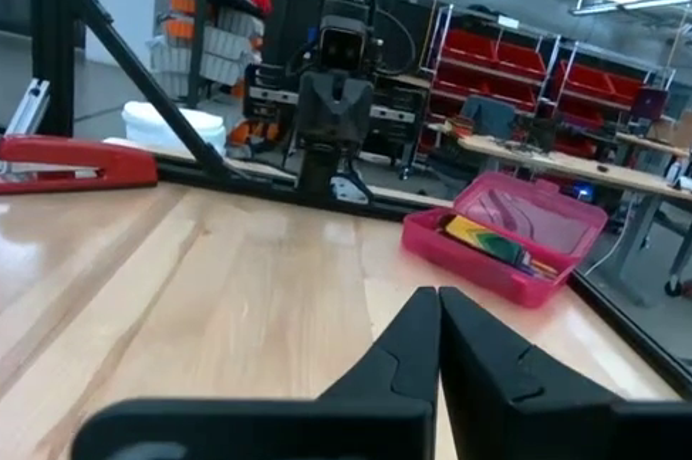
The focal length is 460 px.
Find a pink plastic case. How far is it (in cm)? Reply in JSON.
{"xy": [522, 209], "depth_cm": 75.7}
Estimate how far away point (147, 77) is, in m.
0.603
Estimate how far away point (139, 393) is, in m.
0.291
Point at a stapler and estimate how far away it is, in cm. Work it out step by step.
Position in the image: (108, 166)
Edges: (68, 139), (68, 190)
Size in the image = 190 - 139 = 51 px
Actual size ≈ 6.0 cm
Depth = focal length · actual size / size in the image = 460 · 6.0 / 51 = 54.1 cm
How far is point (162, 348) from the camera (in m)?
0.336
